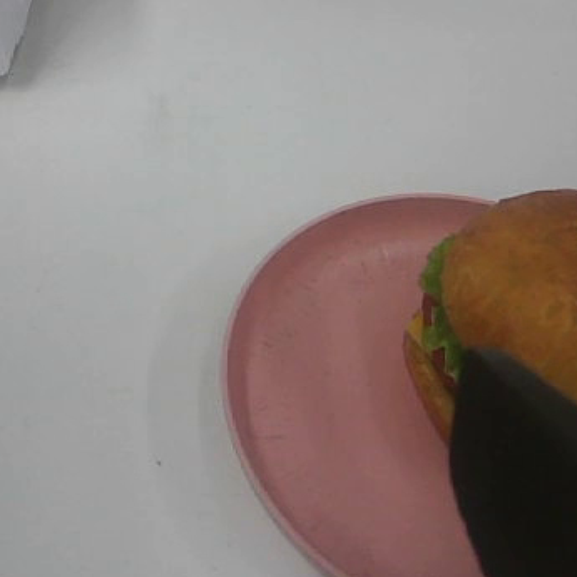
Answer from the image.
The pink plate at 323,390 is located 27 cm from the end effector's fingertips.
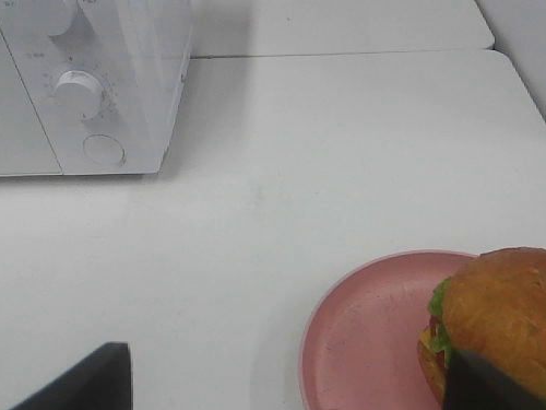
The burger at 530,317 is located 22 cm from the end effector's fingertips.
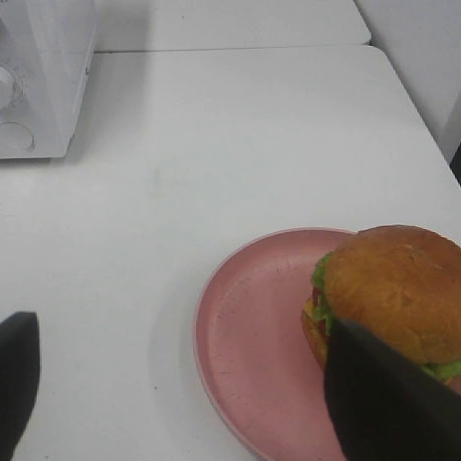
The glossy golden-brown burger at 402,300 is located 22 cm from the end effector's fingertips.
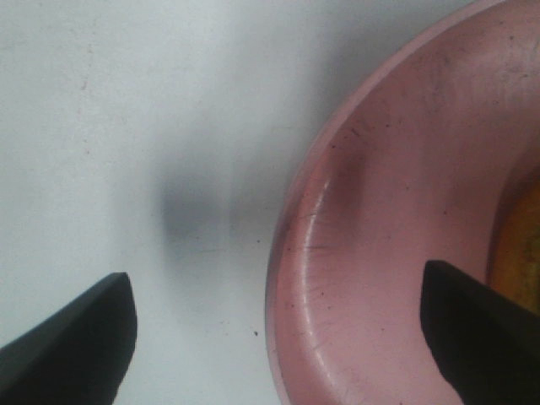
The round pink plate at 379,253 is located 6 cm from the end effector's fingertips.
